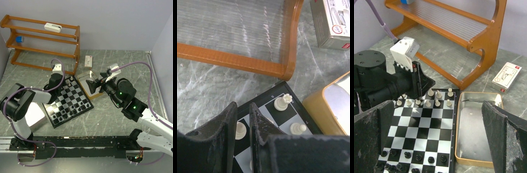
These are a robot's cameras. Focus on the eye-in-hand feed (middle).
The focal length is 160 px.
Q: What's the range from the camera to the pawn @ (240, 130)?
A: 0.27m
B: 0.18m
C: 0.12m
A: B
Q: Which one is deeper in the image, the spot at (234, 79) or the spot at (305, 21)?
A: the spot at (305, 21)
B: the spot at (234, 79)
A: A
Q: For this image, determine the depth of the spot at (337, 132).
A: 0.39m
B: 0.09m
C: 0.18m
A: C
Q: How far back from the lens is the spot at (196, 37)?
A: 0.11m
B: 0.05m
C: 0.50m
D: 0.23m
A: D
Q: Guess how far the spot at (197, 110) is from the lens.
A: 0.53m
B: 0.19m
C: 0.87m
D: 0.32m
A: B
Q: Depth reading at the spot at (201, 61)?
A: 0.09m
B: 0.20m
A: B
